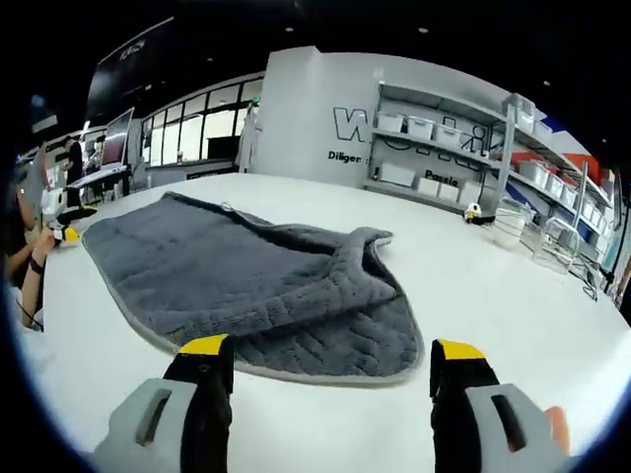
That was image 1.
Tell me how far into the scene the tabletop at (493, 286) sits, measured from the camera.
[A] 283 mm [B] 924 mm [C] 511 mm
A
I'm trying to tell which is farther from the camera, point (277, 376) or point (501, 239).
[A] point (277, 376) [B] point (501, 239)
B
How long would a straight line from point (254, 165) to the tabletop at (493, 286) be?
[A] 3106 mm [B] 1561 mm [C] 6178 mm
A
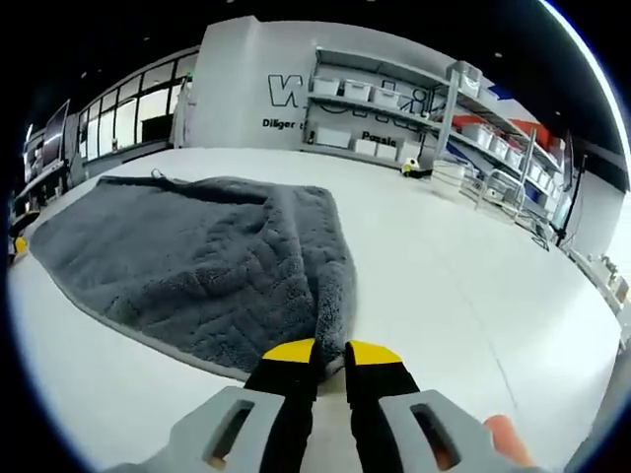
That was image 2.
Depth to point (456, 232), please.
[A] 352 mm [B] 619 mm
A
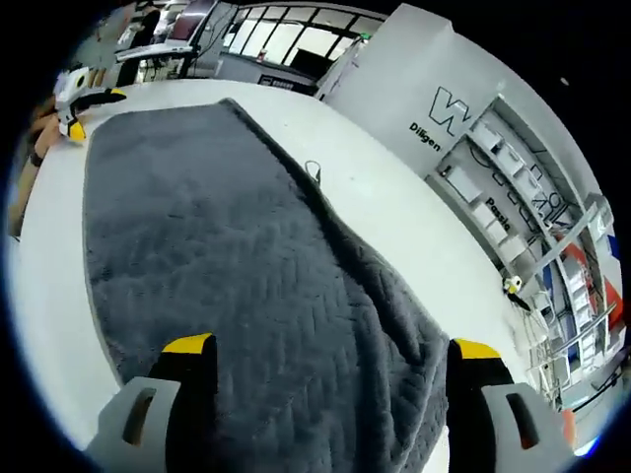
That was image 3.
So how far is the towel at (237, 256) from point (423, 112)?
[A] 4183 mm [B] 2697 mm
B
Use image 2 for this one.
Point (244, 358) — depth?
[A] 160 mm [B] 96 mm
B
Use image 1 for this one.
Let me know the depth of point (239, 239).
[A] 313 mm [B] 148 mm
A
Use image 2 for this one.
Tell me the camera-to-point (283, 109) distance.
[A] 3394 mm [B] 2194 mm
B
